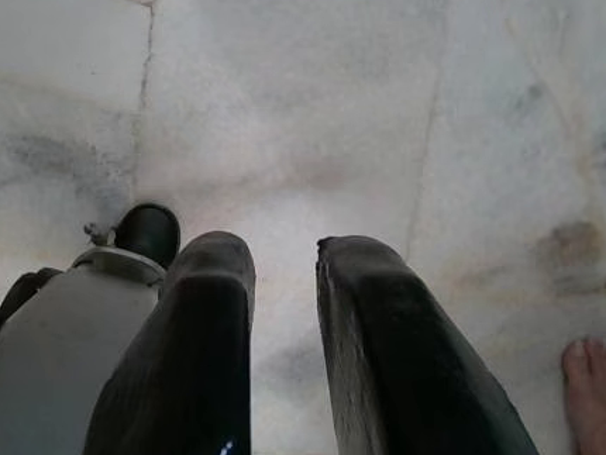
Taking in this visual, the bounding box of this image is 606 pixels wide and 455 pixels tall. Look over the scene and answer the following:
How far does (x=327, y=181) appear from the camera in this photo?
640mm

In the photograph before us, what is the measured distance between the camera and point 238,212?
62.8cm

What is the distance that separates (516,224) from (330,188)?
23.1 cm

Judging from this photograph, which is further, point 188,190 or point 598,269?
point 598,269

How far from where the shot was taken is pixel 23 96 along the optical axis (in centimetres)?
56.6

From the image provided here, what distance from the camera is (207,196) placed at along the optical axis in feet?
2.034

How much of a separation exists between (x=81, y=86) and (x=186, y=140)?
4.86 inches

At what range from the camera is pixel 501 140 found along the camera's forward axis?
2.212 feet

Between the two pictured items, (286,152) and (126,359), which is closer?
(126,359)

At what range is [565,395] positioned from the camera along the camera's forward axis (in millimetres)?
732

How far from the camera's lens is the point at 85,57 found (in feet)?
1.873

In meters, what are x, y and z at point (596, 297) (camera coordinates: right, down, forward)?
(0.360, 0.086, 0.733)

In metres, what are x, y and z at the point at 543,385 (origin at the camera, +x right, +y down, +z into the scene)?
(0.299, 0.196, 0.742)

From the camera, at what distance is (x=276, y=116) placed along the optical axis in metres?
0.619

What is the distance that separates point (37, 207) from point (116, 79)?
162 mm

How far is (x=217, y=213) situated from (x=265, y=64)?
0.559 ft

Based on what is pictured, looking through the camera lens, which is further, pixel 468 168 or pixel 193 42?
pixel 468 168

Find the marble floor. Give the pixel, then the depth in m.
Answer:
(368, 68), 0.628 m
